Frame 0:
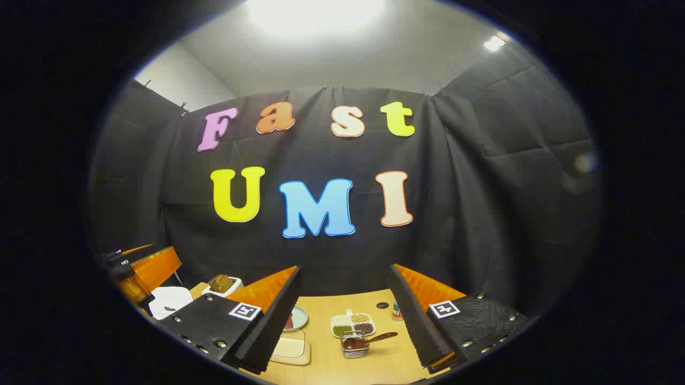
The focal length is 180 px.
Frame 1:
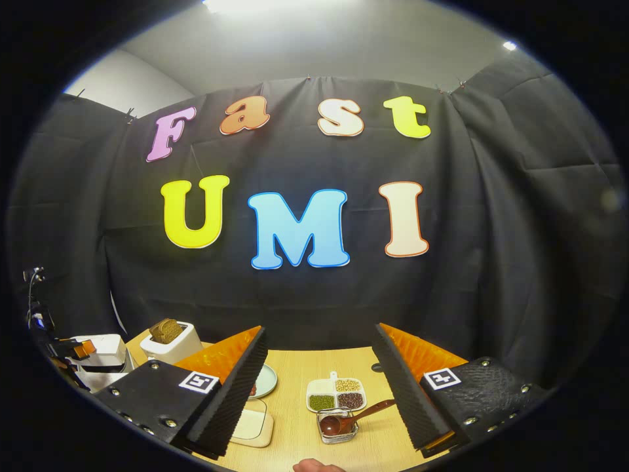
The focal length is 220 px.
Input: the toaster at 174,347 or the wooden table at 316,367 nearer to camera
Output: toaster
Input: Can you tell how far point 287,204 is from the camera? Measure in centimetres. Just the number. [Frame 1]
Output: 73.0
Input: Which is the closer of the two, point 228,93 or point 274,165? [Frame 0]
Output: point 274,165
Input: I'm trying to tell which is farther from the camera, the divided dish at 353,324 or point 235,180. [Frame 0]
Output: point 235,180
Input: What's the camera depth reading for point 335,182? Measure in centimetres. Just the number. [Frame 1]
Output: 73.8
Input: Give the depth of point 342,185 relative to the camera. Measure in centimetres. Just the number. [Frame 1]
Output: 73.8
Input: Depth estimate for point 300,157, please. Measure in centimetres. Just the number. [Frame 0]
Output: 82.5
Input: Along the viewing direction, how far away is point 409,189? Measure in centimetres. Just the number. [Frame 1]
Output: 73.4
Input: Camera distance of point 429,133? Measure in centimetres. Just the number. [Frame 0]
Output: 92.5
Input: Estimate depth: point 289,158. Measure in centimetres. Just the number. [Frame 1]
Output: 73.8
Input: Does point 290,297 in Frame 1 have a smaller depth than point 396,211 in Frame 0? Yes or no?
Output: Yes
